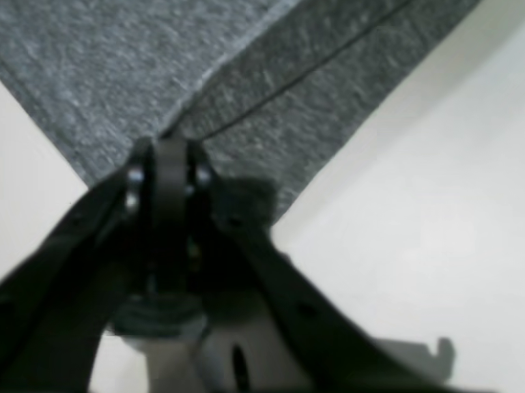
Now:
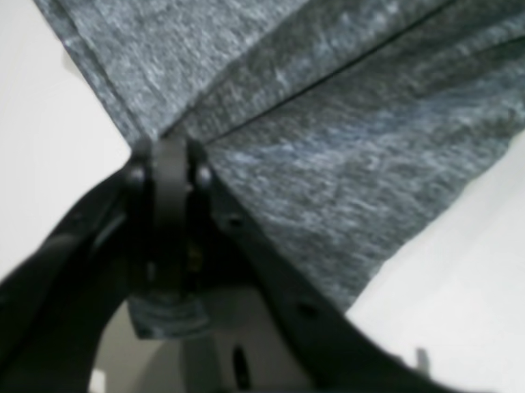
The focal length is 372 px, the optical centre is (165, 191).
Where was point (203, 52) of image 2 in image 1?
[61, 22]
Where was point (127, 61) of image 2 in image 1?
[10, 42]
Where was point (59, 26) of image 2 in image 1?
out of view
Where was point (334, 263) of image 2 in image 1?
hidden
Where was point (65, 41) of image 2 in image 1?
out of view
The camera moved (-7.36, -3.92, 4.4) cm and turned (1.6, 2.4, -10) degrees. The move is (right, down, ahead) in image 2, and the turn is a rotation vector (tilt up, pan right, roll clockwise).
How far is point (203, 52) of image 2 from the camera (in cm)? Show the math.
Same point in image 1: (61, 22)
Lens distortion: small
Without the rotation = (61, 22) rotated by (-1.6, -2.4, 10) degrees = (76, 16)
Shift in x = 76 - 203 = -127 px
Pixels from centre = 76 - 165 = -89 px
Depth = (focal length * move right - pixels from centre * move ahead) / shift = (372 * (-7.36) - (-89) * 4.4) / (-127) = (-2737.92 - (-391.6)) / (-127) = -2346.32 / (-127) = 18.5 cm
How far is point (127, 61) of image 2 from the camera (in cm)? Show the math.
Same point in image 1: (10, 42)
Lens distortion: small
Without the rotation = (10, 42) rotated by (-1.6, -2.4, 10) degrees = (21, 25)
Shift in x = 21 - 127 = -106 px
Pixels from centre = 21 - 165 = -144 px
Depth = (focal length * move right - pixels from centre * move ahead) / shift = (372 * (-7.36) - (-144) * 4.4) / (-106) = (-2737.92 - (-633.6)) / (-106) = -2104.32 / (-106) = 19.9 cm
